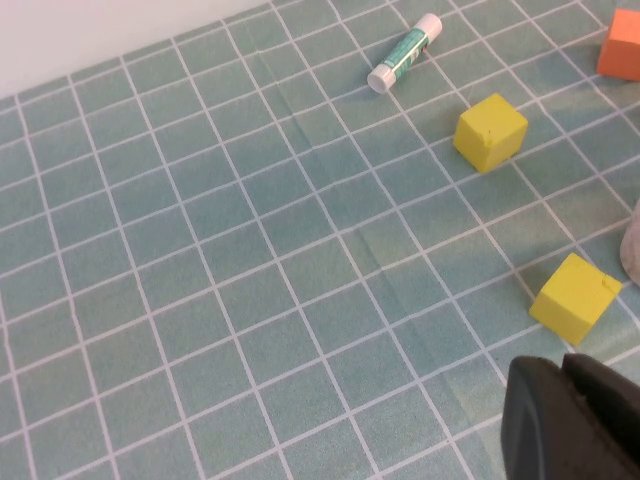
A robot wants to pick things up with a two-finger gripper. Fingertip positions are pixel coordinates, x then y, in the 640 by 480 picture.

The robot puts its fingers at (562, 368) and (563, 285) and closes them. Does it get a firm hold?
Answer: No

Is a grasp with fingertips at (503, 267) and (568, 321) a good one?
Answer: No

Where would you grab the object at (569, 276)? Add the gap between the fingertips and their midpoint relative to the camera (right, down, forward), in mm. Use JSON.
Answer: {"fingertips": [[529, 280], [610, 334]], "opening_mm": 58, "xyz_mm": [160, 39, 395]}

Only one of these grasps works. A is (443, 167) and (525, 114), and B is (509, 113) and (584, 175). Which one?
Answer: A

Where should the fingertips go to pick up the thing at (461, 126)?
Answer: [[443, 148], [530, 137]]

